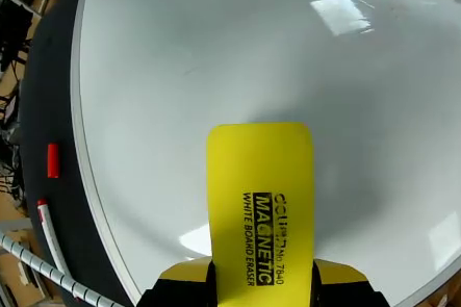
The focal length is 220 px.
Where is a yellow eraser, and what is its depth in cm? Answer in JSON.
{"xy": [259, 161], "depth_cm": 9.0}
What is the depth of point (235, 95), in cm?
15.7
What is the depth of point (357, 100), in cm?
15.3
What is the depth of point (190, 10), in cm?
16.4
